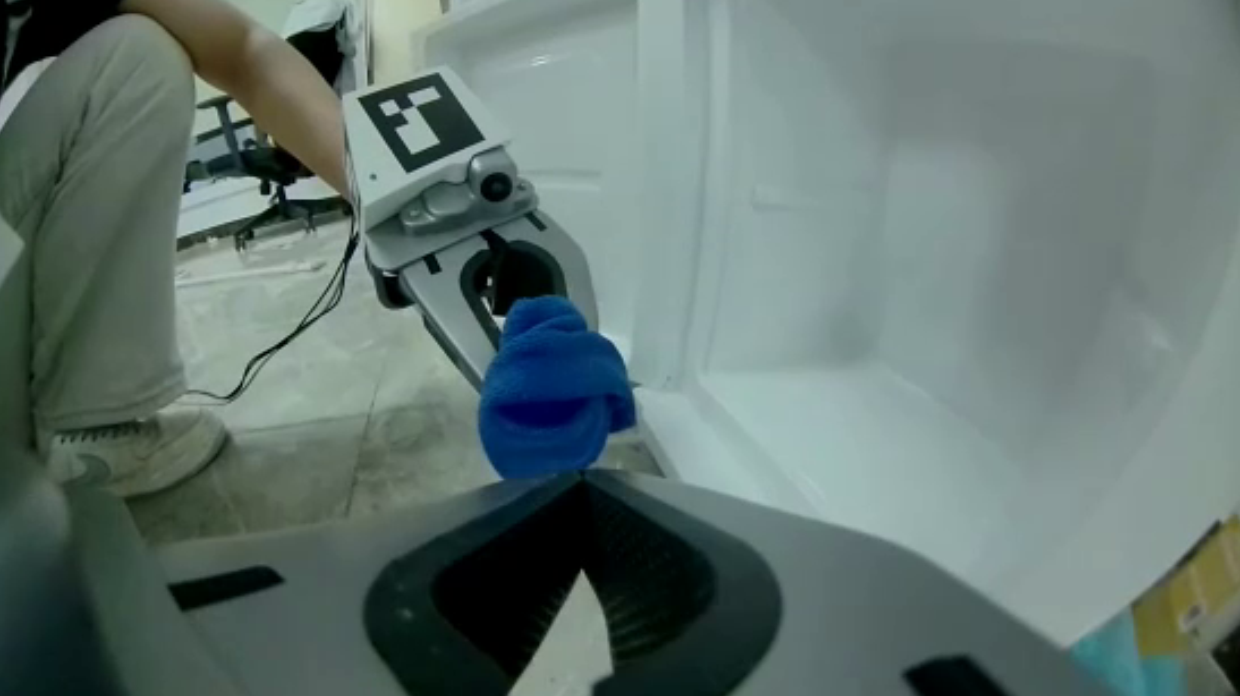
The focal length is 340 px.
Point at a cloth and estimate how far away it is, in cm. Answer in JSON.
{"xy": [554, 391], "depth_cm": 12.2}
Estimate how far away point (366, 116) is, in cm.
14.1
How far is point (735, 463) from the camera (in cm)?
21.2
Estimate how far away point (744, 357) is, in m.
0.26
